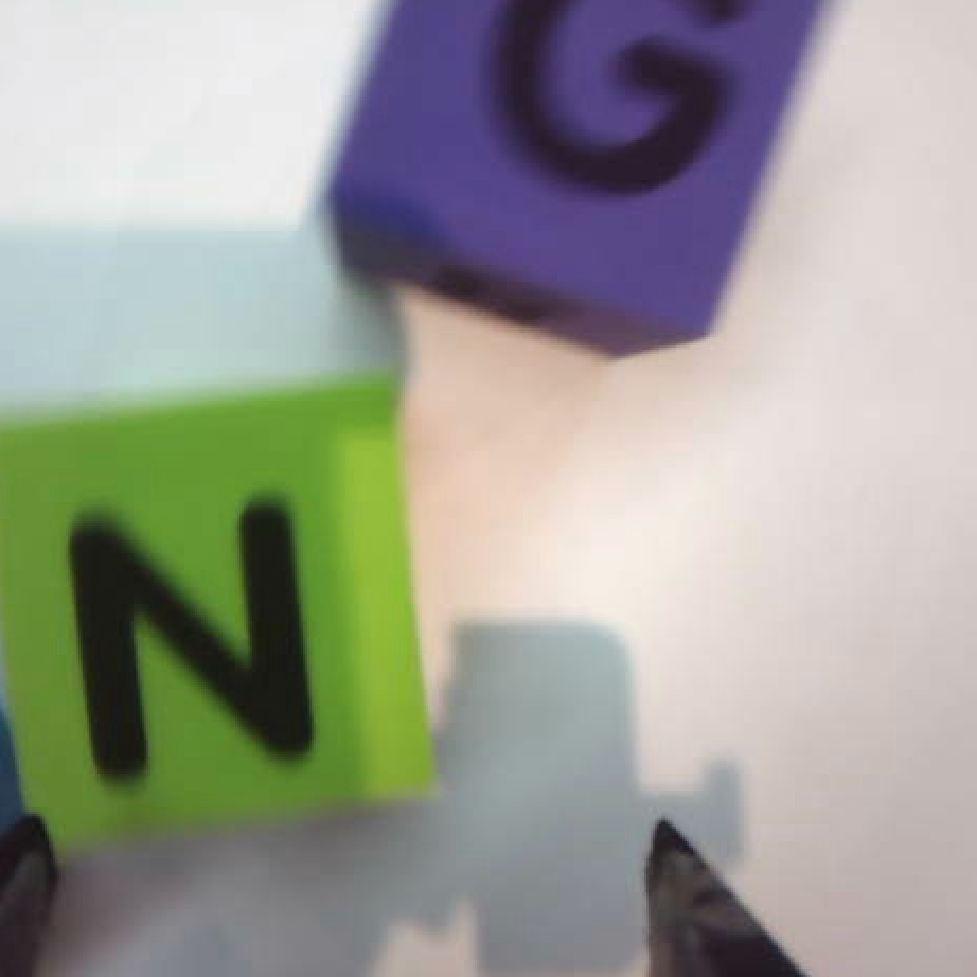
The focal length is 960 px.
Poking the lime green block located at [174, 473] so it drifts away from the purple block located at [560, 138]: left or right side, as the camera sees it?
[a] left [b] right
b
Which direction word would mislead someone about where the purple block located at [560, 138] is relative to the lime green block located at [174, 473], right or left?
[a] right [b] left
b
